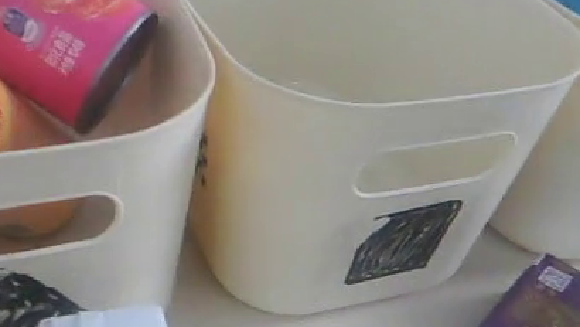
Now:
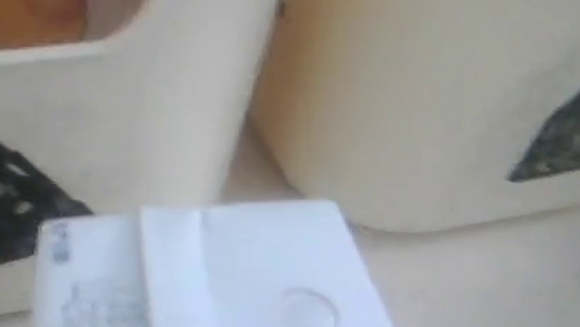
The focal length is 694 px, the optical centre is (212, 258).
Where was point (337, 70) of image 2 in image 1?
[233, 225]
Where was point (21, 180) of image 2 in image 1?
[55, 301]
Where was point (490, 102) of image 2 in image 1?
[315, 245]
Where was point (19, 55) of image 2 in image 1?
[55, 248]
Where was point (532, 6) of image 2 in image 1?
[320, 203]
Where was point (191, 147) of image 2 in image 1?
[146, 278]
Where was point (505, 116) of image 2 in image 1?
[327, 252]
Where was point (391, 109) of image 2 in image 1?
[264, 248]
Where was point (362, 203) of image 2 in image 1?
[261, 297]
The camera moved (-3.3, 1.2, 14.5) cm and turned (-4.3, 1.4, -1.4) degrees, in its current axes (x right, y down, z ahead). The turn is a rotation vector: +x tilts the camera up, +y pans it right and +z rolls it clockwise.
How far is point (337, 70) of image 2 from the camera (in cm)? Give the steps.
Match in image 1: (233, 225)
Lens distortion: small
With the camera's turn undone = (233, 225) rotated by (4.3, -1.4, 1.4) degrees = (218, 173)
Disparity in x = 218 - 337 = -119 px
Pixels from centre = 218 - 212 = 6 px
Depth = (focal length × move right - pixels from centre × move ahead) / disparity = (694 × (-3.3) - 6 × 14.5) / (-119) = (-2290.2 - 87) / (-119) = -2377.2 / (-119) = 20.0 cm
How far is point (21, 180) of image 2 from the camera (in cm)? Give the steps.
Match in image 1: (55, 301)
Lens distortion: small
With the camera's turn undone = (55, 301) rotated by (4.3, -1.4, 1.4) degrees = (37, 245)
Disparity in y = 245 - 180 = 65 px
Pixels from centre = 245 - 258 = -13 px
Depth = (focal length × move down - pixels from centre × move ahead) / disparity = (694 × 1.2 - (-13) × 14.5) / 65 = (832.8 - (-188.5)) / 65 = 1021.3 / 65 = 15.7 cm
